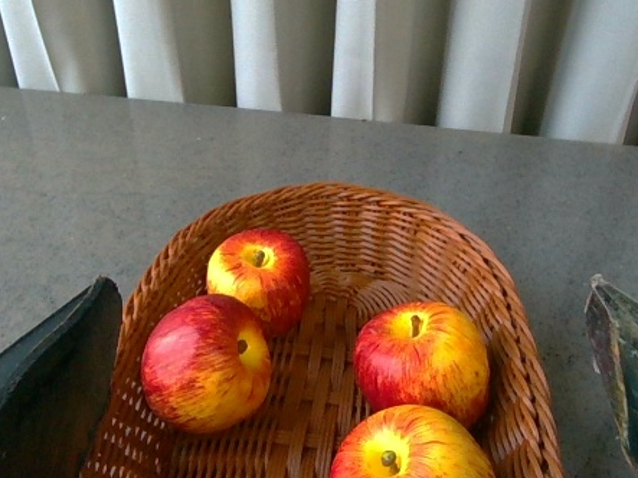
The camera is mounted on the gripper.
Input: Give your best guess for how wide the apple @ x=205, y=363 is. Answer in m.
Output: ~0.07 metres
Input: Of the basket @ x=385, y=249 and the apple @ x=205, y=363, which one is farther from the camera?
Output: the basket
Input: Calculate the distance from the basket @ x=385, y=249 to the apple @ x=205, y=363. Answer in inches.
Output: ~8 inches
